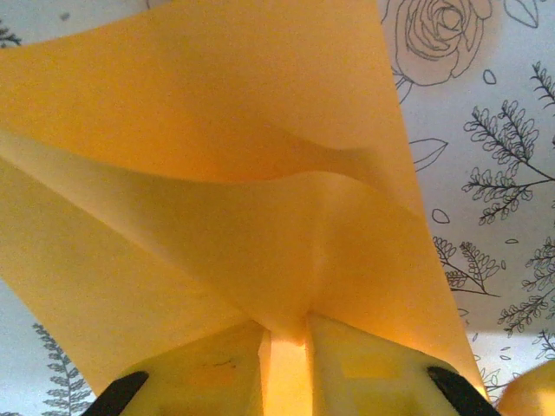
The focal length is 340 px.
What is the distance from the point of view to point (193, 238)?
7.7 cm

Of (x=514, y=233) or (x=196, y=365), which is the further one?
(x=514, y=233)

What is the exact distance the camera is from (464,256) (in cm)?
10.0

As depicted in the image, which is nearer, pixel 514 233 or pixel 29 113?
pixel 29 113

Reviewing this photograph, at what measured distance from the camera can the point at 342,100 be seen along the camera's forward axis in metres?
0.076

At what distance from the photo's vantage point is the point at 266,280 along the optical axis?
86 mm

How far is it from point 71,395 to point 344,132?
9.5 centimetres

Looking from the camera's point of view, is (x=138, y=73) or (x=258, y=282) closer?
(x=138, y=73)

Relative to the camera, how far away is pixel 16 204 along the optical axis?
67 millimetres

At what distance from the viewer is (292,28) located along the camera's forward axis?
69 mm

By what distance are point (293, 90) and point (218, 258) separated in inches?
1.65

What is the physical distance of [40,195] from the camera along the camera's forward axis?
2.66 inches

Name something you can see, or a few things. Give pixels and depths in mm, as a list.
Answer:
- folded layers (217,174): 74 mm

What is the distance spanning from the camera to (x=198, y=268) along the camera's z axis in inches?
3.16

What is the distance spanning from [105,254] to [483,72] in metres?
0.099

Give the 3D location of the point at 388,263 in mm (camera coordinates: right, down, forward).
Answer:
(30, 15, 93)

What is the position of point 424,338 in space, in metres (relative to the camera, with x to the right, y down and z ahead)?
(0.046, 0.041, 0.107)
